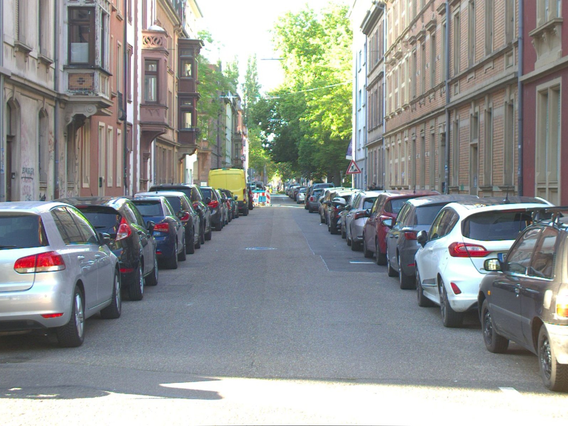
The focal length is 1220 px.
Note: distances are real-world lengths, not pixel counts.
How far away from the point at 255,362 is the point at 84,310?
2.00m

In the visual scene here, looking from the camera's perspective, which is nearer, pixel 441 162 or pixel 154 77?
pixel 441 162

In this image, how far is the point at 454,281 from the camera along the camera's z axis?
13.9 meters

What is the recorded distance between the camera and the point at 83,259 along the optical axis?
12338 mm

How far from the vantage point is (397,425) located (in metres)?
8.24

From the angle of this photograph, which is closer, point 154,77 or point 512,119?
point 512,119

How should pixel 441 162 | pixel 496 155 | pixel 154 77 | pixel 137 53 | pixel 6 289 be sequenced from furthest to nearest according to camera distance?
1. pixel 154 77
2. pixel 137 53
3. pixel 441 162
4. pixel 496 155
5. pixel 6 289

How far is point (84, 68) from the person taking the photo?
35231 mm

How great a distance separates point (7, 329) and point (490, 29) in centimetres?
2567

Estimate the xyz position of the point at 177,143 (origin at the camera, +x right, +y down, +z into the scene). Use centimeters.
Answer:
(-600, -388, 6846)

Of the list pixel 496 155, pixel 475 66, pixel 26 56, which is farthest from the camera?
pixel 475 66

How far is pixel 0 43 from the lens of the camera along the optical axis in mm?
26541

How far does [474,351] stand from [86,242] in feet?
13.7

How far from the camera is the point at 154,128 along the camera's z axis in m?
55.3

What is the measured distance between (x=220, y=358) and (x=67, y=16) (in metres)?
24.8

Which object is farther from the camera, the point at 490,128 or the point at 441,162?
the point at 441,162

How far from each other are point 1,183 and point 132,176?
22.2 metres

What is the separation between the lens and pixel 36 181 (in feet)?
99.7

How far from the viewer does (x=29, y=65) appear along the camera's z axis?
29.4 metres

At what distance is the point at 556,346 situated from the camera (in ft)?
31.8

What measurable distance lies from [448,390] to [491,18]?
26.5 meters

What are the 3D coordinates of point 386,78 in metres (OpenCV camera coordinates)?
(5.87, -7.62, 69.38)

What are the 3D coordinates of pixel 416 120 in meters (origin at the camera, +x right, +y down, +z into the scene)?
(5.97, -4.16, 54.70)
